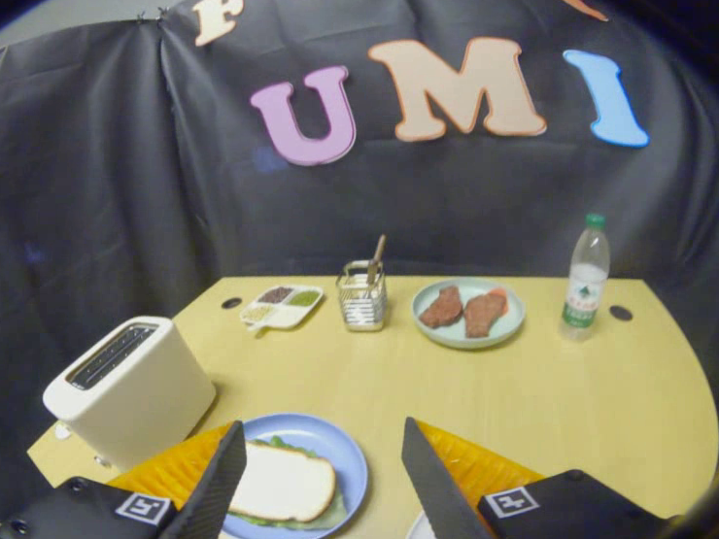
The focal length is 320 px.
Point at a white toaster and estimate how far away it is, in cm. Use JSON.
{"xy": [130, 391], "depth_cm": 30.2}
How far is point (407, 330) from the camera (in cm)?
54.0
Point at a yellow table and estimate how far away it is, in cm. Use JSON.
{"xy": [571, 402], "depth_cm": 31.4}
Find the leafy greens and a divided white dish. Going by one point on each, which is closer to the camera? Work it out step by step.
Leafy greens: at (281, 446), depth ≈ 34.1 cm
Divided white dish: at (281, 306), depth ≈ 65.9 cm
Comparison: 34.1 < 65.9
Answer: leafy greens
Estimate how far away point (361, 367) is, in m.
0.474
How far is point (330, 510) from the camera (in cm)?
25.4
